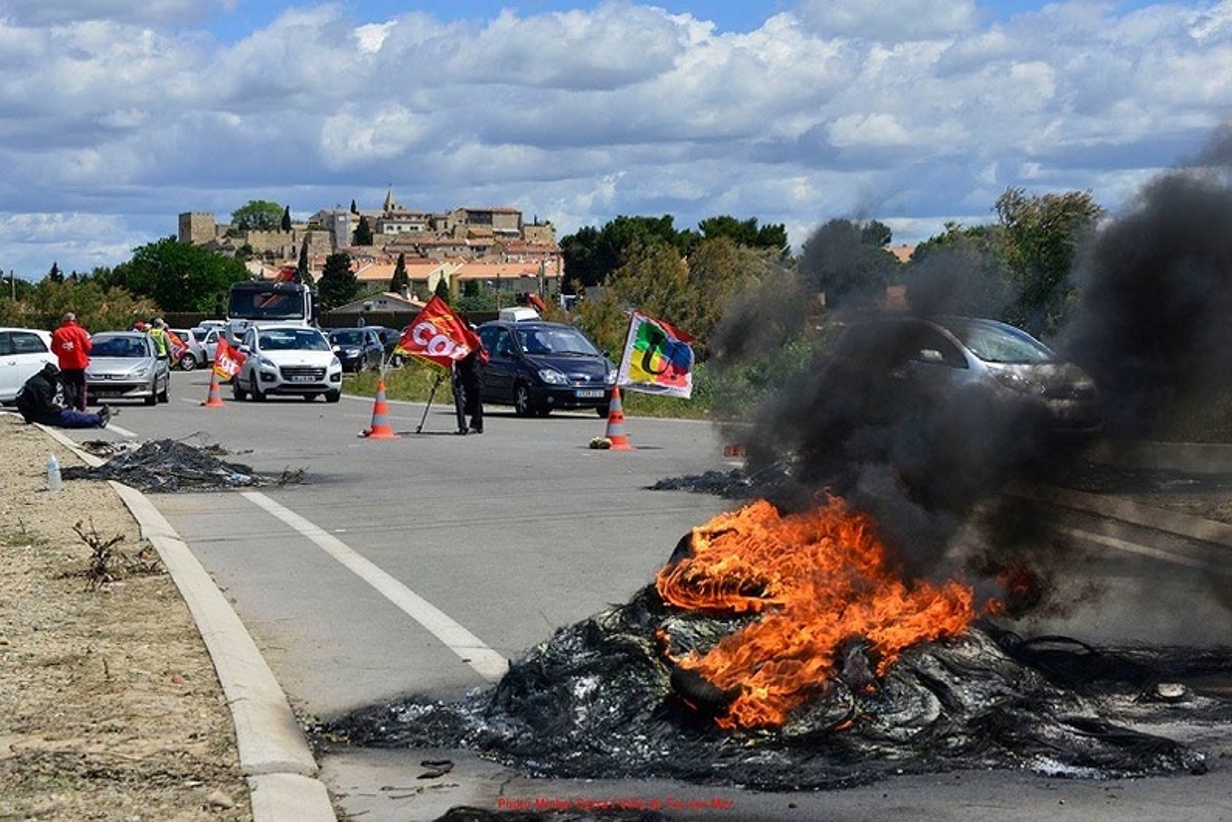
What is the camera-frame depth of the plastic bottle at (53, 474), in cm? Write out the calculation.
Opposite edges: (52, 454), (54, 491)
Actual span parallel to the image plane: about 35.9 cm
Span in pixels = sqrt((54 - 52)^2 + (491 - 454)^2) = 37 px
Focal length: about 1700 px
Distance = focal length * actual span / span in pixels = 1700 * 35.9 / 37 = 1649.5 cm
